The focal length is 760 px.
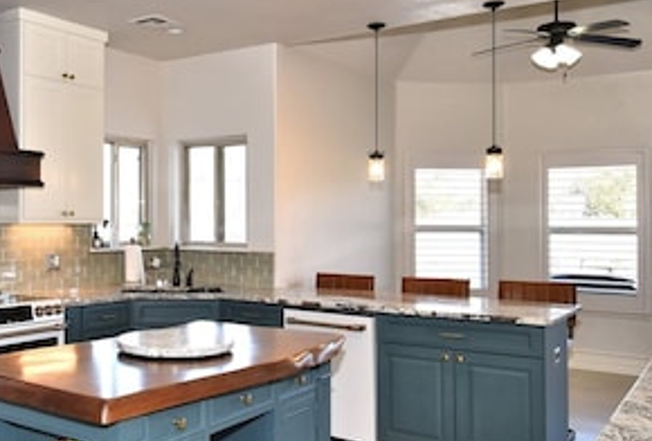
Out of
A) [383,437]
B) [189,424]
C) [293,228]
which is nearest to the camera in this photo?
[189,424]

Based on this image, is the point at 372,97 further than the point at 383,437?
Yes

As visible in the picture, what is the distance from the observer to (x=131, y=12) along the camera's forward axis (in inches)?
182

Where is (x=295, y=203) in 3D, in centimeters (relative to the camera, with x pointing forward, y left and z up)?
(583, 25, 13)

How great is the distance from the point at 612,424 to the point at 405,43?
534cm

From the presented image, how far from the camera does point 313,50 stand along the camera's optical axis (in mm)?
6080

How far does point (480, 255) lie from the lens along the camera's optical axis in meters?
7.82

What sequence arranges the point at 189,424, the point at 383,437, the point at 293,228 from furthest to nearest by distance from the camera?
1. the point at 293,228
2. the point at 383,437
3. the point at 189,424

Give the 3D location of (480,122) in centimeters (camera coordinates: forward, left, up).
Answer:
(779, -145, 96)

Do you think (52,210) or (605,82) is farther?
(605,82)

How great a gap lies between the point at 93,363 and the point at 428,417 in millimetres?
2482

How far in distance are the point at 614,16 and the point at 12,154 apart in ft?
16.3

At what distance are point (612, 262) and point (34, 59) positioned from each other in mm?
5446

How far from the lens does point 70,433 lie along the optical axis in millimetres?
2226

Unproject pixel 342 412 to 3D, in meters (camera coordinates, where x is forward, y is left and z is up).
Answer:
(4.79, -0.08, -1.18)

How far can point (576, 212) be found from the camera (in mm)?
7605

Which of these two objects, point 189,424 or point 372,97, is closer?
point 189,424

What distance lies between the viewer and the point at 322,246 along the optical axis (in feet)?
20.5

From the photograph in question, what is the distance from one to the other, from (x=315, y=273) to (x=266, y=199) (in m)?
0.86

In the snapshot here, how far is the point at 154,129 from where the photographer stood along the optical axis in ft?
19.7

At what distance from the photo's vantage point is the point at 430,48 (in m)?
7.17

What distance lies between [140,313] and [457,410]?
205 centimetres

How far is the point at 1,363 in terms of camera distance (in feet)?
8.19
